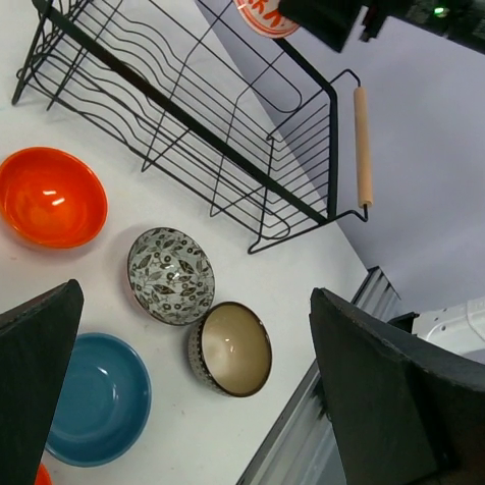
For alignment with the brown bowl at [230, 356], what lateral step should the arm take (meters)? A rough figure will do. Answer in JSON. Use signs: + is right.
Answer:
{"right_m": 0.03}
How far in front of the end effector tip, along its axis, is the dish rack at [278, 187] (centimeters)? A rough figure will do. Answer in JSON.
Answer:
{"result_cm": 28}
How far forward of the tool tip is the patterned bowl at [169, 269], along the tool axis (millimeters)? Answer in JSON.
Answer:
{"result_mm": 220}
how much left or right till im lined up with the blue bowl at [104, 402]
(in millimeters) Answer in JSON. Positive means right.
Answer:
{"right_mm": -102}
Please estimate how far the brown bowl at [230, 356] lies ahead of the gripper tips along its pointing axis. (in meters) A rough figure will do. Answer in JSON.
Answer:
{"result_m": 0.14}
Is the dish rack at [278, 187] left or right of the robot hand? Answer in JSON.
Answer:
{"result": "right"}
